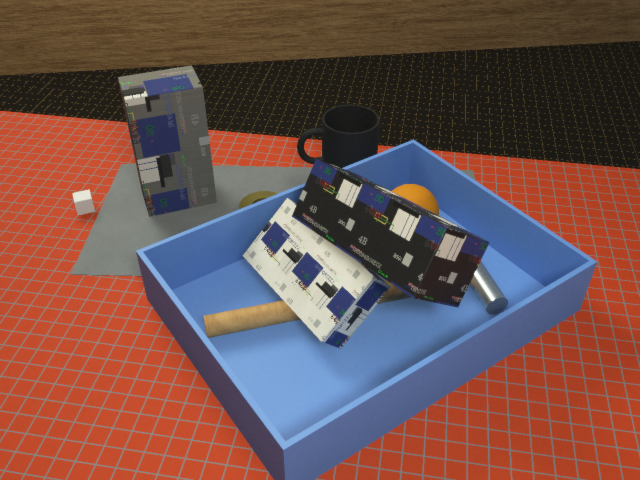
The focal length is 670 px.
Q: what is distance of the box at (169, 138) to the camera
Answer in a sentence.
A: The box at (169, 138) appears at a camera distance of 84.0 cm.
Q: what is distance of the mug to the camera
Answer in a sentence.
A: The mug appears at a camera distance of 91.7 cm.
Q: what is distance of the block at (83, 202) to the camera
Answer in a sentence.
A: The block at (83, 202) appears at a camera distance of 89.5 cm.
